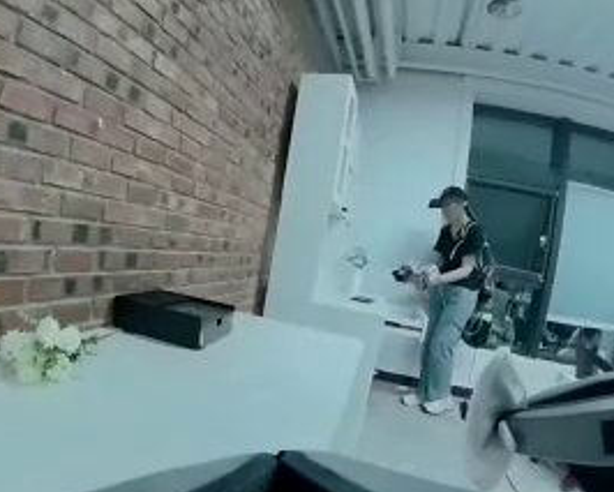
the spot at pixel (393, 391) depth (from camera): 256 centimetres
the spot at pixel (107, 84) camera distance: 68 centimetres
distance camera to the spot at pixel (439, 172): 277 centimetres
